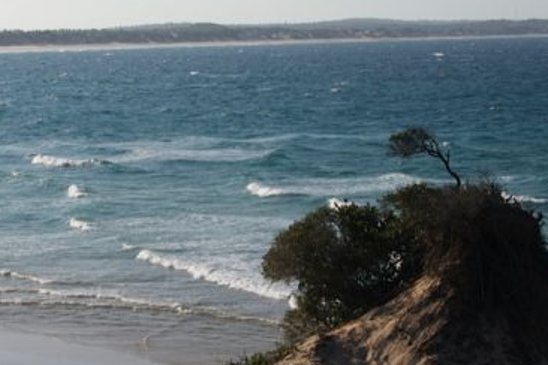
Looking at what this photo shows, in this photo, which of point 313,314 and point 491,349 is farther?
point 313,314

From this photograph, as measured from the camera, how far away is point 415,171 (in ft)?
142

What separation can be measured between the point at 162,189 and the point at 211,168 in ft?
17.4

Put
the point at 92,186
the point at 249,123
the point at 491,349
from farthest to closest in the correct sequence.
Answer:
the point at 249,123 > the point at 92,186 > the point at 491,349

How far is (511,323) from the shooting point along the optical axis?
37.6 feet

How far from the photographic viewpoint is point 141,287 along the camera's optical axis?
24.8 m

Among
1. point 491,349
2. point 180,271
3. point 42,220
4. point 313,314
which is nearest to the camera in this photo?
point 491,349

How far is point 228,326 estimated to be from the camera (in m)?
21.7

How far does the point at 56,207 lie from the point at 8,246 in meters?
6.10

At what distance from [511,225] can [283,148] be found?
39594 mm

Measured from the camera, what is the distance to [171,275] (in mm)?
25762

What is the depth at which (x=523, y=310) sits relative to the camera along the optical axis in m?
11.5

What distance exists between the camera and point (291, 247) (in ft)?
44.5

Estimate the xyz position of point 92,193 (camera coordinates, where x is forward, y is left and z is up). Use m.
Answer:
(38.39, 6.06, -0.38)

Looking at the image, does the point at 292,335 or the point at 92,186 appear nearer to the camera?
the point at 292,335

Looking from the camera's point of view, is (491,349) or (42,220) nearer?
(491,349)

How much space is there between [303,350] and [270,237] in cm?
1810

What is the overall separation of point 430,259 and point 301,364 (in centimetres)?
176

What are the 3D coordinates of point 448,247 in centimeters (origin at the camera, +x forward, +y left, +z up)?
(1190, -177, -66)

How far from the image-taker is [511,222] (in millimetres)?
11878

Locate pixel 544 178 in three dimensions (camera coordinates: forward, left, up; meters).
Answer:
(41.61, -9.54, 0.13)

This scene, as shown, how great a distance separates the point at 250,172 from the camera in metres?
43.0

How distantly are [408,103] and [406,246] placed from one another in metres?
65.4
